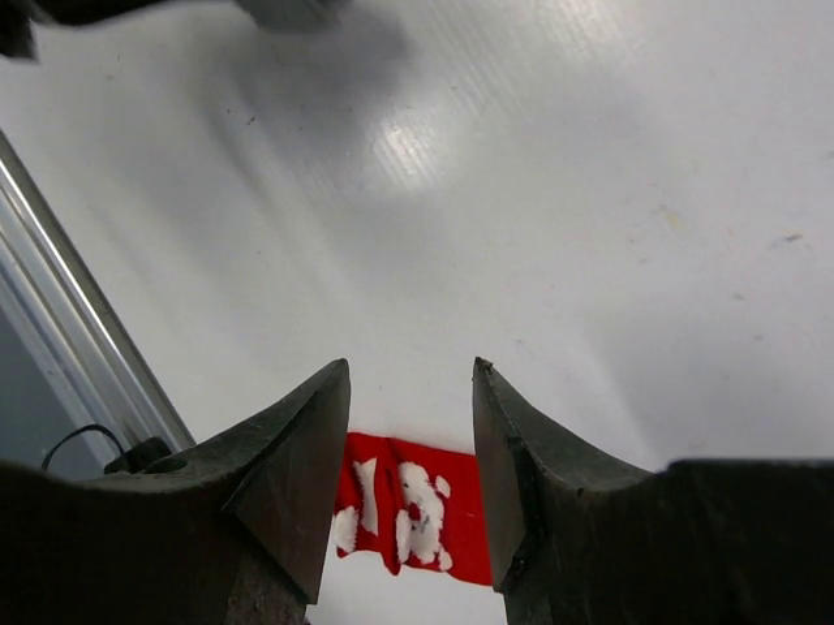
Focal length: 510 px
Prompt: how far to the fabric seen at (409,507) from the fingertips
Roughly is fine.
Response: 18 cm.

